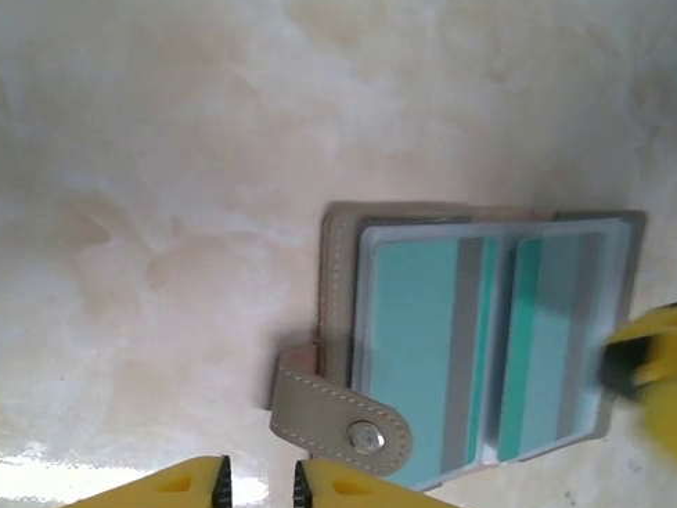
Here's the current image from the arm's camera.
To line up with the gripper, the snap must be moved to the left in this image.
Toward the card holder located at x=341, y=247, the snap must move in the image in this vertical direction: up.
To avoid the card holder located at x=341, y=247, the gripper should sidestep left.
